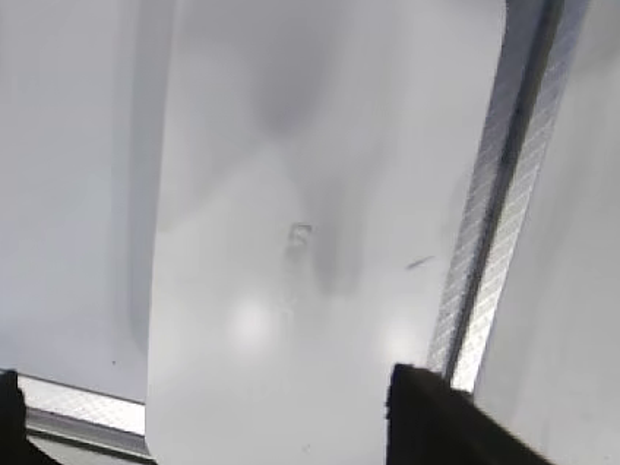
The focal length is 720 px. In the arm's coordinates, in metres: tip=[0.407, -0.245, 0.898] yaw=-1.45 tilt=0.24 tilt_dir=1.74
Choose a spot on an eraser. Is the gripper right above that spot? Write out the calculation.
Eraser: at (322, 233)
Going straight down, the gripper lands at: (238, 310)
Offset right in the picture ≈ 0.016 m
Offset up in the picture ≈ 0.019 m
Picture right, in the arm's axes = (cos(yaw), sin(yaw)) = (cos(-1.45), sin(-1.45)) = (0.121, -0.993)
Picture up, in the arm's axes = (-sin(yaw), cos(yaw)) = (0.993, 0.121)
Move = offset right × picture right + offset up × picture up = 0.016 × (0.121, -0.993) + 0.019 × (0.993, 0.121) = (0.021, -0.014) m
Target = tip + move = (0.407, -0.245) + (0.021, -0.014) = (0.428, -0.259) m
Distance to move = √(0.021² + (-0.014)²) = 0.025 m
Lined up (within 0.02 m)? 0.025 ≥ 0.02, so no
